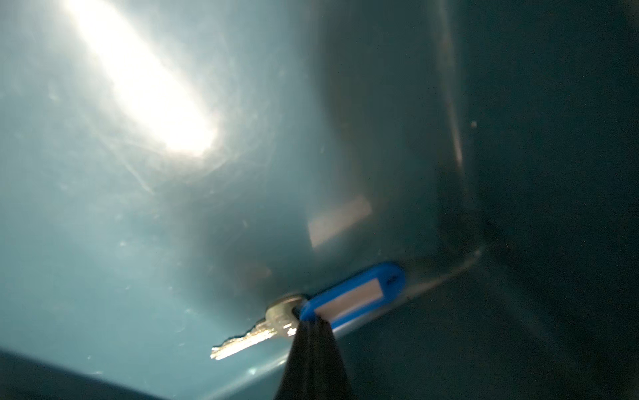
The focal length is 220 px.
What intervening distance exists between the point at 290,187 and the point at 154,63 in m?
0.04

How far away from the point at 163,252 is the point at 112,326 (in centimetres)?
3.9

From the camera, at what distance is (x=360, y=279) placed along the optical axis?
0.09m

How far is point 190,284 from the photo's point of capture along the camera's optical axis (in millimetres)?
80

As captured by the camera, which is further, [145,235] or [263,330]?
[263,330]

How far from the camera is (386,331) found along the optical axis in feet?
0.32

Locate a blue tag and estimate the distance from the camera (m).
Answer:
[356,294], 0.095 m

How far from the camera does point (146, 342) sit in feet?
0.29

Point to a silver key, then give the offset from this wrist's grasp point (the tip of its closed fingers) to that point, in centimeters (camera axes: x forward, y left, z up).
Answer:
(256, 337), offset (0.6, 2.6, -0.6)

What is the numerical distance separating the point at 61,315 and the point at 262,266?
6.8cm

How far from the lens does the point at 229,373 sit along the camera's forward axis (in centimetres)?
11.1

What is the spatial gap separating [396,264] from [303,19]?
3.36 inches

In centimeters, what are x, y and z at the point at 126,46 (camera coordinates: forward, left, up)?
(4.5, 3.7, 2.9)

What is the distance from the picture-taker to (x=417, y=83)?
0.07 meters

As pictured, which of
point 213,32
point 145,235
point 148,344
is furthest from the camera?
point 148,344

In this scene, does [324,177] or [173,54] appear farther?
[324,177]

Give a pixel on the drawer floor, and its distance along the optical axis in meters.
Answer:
(104, 242), 0.065 meters

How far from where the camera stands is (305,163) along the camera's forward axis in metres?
0.07

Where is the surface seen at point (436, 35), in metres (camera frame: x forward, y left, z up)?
(0.060, -0.033, 0.042)

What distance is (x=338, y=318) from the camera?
99 millimetres
